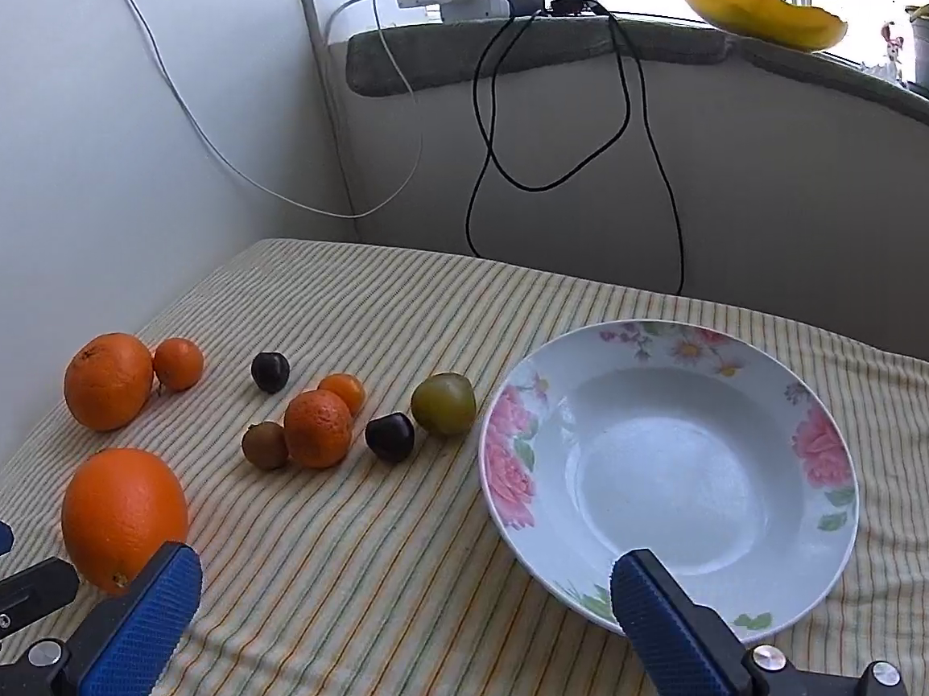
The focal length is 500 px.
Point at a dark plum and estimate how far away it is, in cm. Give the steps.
Location: (390, 437)
Endpoints: (368, 446), (415, 431)
Size in the image = √((415 - 368)² + (446 - 431)²) = 49 px
True size ≈ 2.5 cm
Distance from the camera = focal length × true size / size in the image = 500 × 2.5 / 49 = 25.5 cm
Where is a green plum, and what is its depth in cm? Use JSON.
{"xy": [442, 402], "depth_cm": 23.9}
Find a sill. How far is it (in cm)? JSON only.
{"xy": [561, 47], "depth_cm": 35.9}
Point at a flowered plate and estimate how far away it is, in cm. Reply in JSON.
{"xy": [819, 449], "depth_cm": 16.8}
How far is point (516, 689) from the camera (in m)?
0.15
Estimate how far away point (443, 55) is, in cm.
42.2
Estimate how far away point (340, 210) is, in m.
0.62
